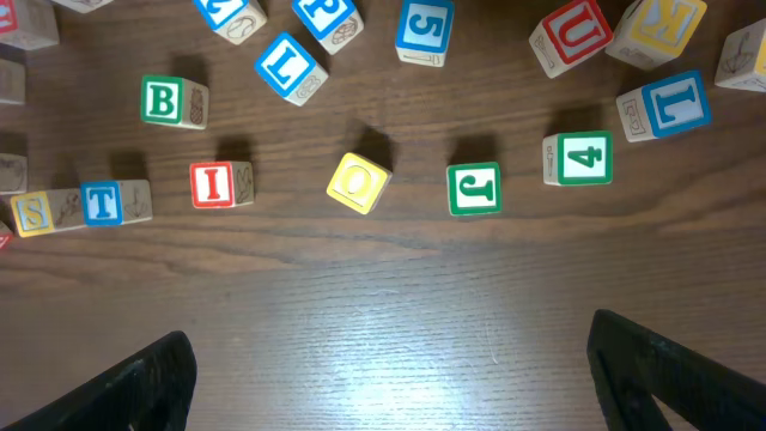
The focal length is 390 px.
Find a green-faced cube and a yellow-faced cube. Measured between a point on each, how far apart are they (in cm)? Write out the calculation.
Green-faced cube: pixel (576, 151), depth ≈ 22.2 cm
Yellow-faced cube: pixel (360, 178), depth ≈ 23.9 cm
Gap in the image plane ≈ 12.5 cm
Depth gap = 23.9 - 22.2 = 1.7 cm
Total distance = √(gap in the image plane² + depth gap²) = √(12.5² + 1.7²) = 12.6 cm
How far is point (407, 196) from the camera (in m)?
0.267
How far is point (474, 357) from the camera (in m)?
0.273
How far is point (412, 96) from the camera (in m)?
0.260
